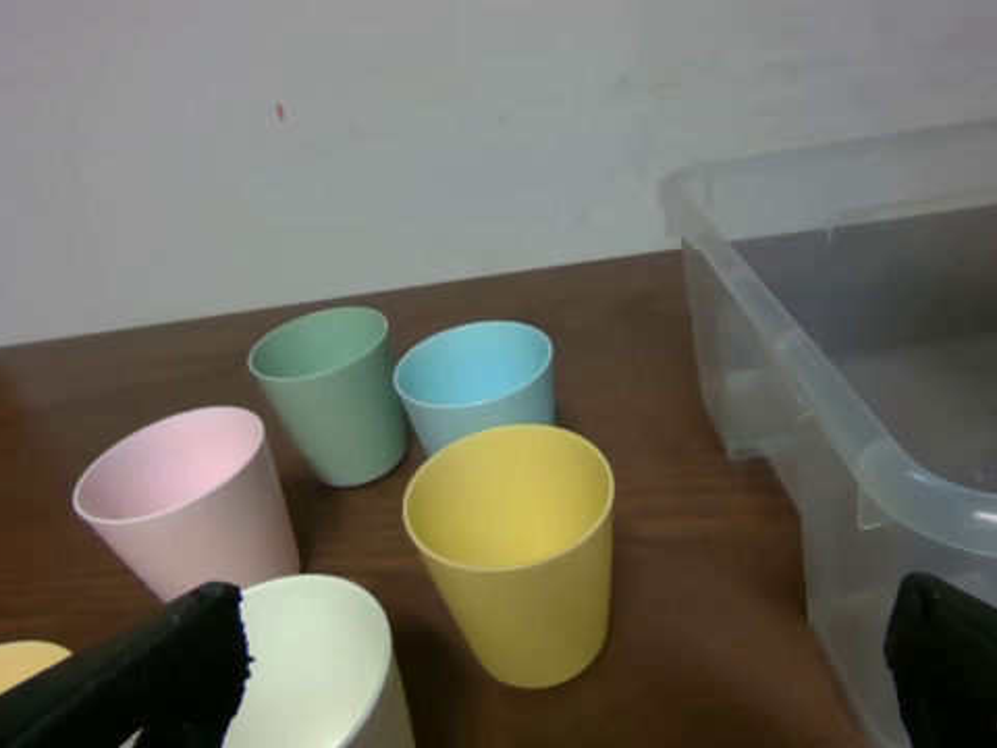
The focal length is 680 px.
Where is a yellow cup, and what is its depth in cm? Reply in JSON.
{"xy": [509, 497], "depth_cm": 28.5}
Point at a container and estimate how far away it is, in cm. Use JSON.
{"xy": [877, 248], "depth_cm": 38.2}
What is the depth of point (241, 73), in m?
0.511
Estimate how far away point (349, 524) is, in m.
0.364
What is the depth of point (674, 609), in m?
0.288
